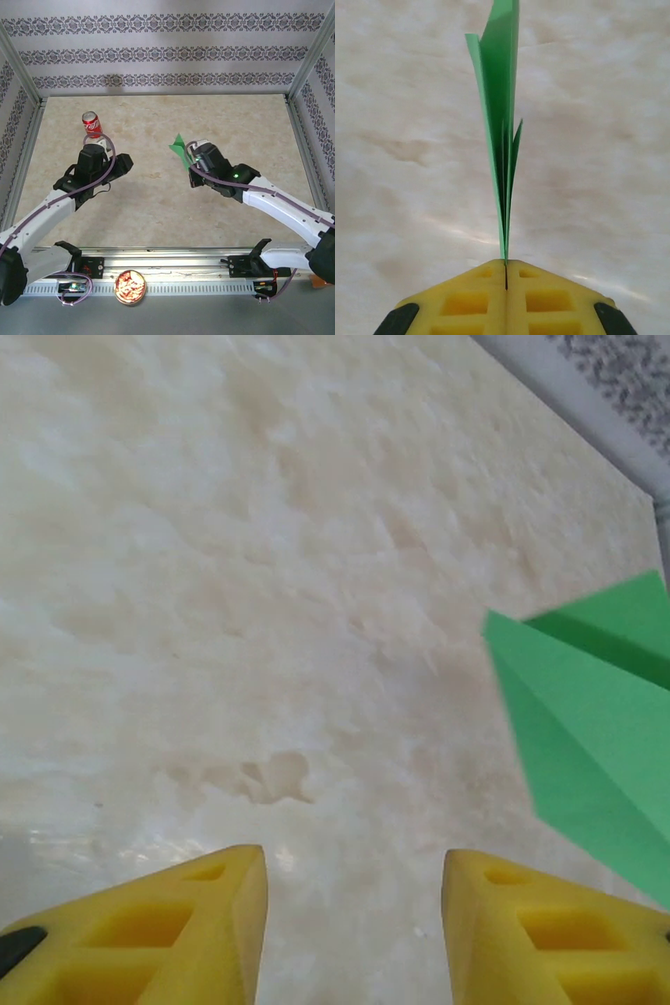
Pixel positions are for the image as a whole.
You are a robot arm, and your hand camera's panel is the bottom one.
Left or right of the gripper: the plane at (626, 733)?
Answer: Right
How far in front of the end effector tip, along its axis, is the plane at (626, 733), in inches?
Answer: 5.3 inches
